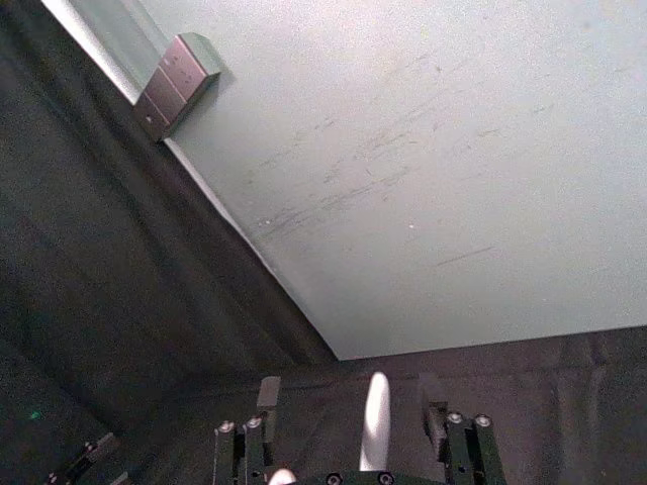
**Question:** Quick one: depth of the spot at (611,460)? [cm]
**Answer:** Around 25.7 centimetres.

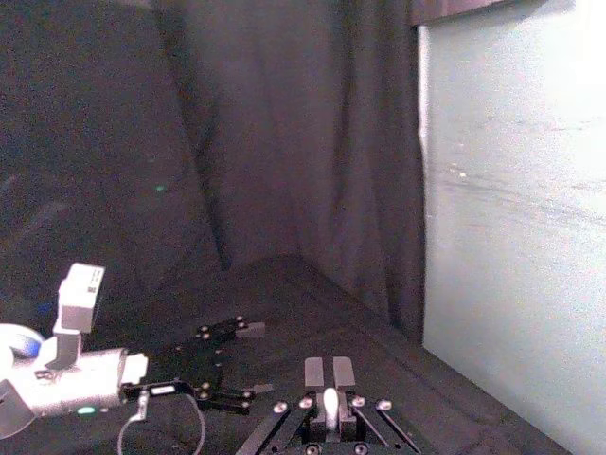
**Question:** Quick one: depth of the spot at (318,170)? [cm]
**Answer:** Around 84.3 centimetres.

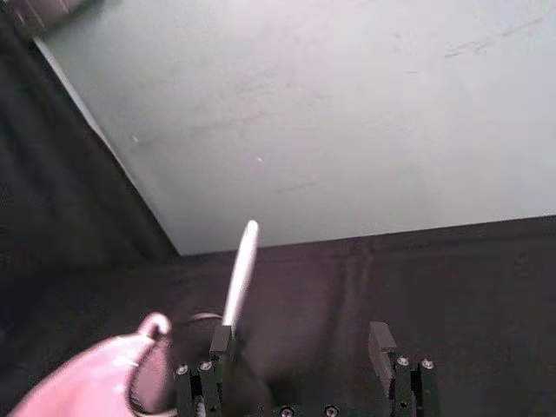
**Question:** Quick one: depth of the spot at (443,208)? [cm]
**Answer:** Around 73.2 centimetres.

